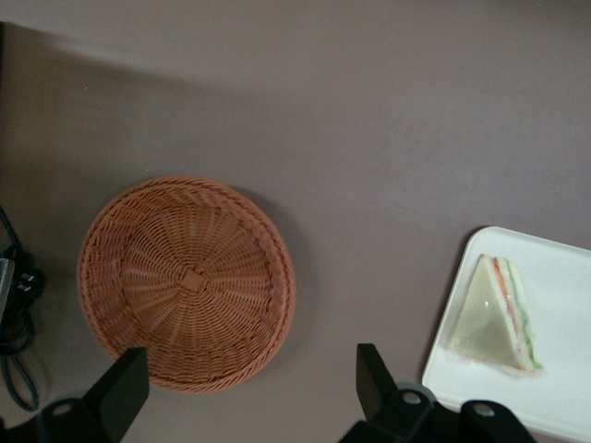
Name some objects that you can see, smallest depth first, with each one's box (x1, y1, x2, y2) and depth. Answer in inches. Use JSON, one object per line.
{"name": "white rectangular tray", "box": [422, 227, 591, 442], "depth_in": 19.1}
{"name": "brown wicker basket", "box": [78, 177, 296, 392], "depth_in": 19.8}

